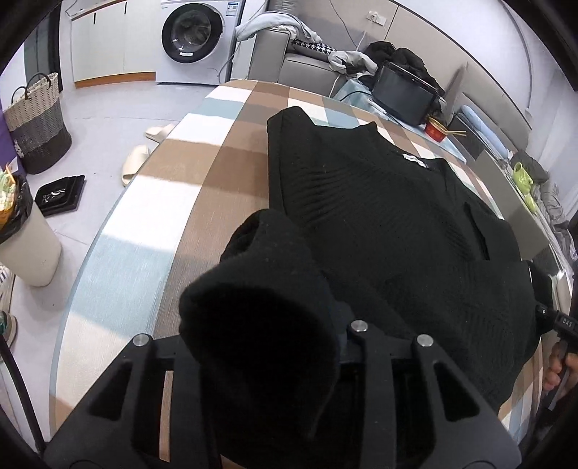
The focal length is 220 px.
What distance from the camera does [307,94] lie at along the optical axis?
16.07 inches

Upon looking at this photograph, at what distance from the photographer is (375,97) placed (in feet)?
2.637

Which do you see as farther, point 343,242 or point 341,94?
point 341,94

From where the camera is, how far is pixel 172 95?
50.79 inches

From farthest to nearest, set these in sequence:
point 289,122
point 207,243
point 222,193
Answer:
point 289,122, point 222,193, point 207,243

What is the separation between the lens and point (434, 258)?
18.7cm

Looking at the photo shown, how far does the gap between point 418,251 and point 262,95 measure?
1.164 ft

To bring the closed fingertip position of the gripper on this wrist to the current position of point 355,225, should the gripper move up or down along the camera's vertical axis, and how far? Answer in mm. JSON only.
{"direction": "up", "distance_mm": 37}

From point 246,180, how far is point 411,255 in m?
0.173

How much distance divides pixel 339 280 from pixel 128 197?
0.192 m

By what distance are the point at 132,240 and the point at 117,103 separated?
1.770m

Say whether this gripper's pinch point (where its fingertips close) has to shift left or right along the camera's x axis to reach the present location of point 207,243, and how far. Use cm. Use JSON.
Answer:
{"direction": "left", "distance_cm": 5.7}

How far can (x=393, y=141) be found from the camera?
0.360 m

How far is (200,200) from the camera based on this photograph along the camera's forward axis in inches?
7.27

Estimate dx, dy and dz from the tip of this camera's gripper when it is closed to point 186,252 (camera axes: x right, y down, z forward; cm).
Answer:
(-7.2, -1.7, 2.4)

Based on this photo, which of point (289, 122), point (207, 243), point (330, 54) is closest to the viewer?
point (207, 243)

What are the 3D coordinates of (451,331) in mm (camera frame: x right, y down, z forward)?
(144, 88, 134)

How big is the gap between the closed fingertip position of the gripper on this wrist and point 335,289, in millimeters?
36

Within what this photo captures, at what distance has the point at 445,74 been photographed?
65.78 inches

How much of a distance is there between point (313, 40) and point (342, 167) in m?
1.505

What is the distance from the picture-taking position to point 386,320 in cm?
12.7

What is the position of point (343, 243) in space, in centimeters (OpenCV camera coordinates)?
(4.6, 1.2, 16.6)

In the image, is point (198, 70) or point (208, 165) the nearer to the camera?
point (208, 165)

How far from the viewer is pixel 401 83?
2.232 feet

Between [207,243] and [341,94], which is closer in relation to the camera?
[207,243]

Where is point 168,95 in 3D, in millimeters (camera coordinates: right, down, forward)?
(-859, -993, 1281)

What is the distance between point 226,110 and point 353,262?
0.278 meters
